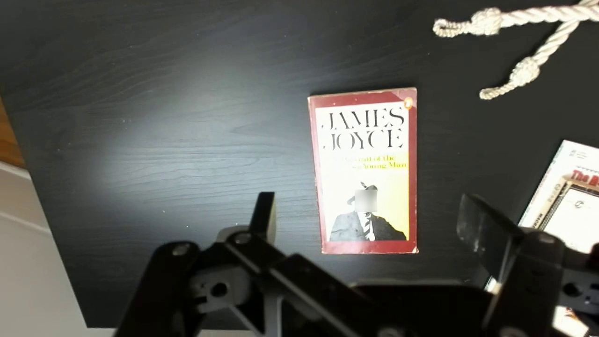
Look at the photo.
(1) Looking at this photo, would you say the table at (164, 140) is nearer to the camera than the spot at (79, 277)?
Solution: Yep.
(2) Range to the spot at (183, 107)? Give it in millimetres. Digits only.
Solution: 379
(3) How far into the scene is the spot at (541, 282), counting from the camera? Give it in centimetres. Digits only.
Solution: 8.8
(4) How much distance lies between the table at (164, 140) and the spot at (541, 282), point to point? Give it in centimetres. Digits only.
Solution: 38.3
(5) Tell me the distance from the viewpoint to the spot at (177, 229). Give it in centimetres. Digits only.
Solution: 43.2
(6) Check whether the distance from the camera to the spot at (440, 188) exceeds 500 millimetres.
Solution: Nope.
